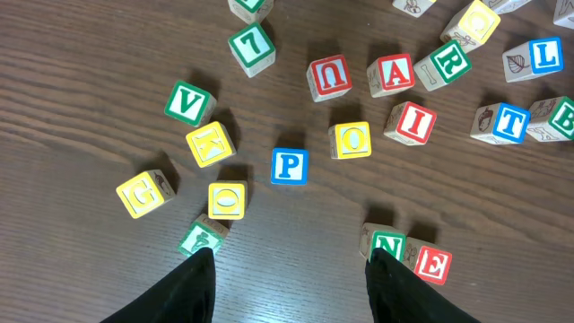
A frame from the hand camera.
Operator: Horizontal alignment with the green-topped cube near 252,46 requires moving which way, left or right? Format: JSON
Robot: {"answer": "left"}
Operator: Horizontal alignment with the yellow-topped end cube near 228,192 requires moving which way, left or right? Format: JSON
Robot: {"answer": "left"}
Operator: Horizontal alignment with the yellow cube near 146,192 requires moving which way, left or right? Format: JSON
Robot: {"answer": "left"}
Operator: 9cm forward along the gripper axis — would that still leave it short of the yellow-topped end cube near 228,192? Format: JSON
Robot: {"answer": true}
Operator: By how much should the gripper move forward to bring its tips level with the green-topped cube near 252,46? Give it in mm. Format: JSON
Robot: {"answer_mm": 188}
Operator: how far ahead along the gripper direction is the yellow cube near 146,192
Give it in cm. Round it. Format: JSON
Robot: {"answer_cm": 13}
